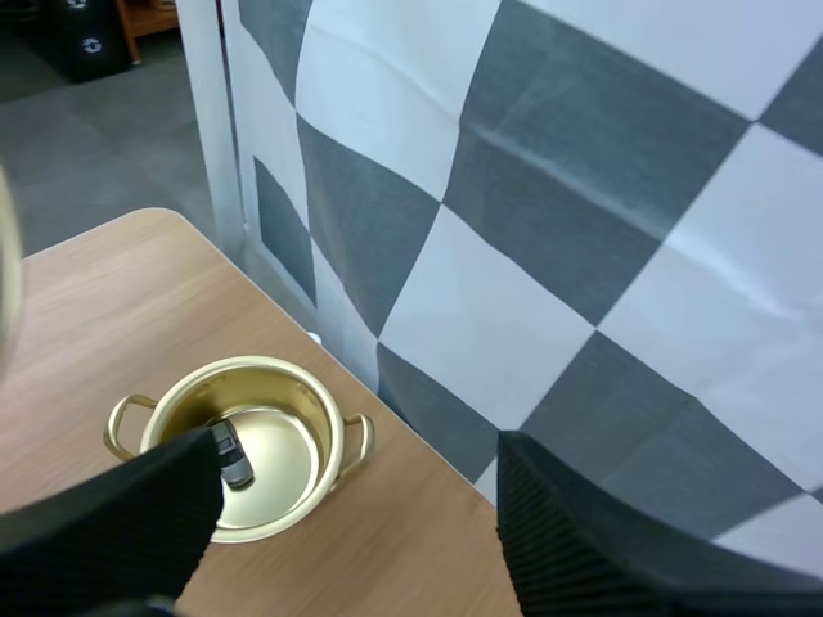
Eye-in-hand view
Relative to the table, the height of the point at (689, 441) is 7.9 in.
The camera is 19.3 in above the table.
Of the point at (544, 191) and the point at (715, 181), the point at (544, 191) is lower.
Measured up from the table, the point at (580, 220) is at 11.4 in.
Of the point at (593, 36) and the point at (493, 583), the point at (593, 36) is higher.
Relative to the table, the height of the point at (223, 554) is 0.0 in.
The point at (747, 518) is 7.3 in above the table.
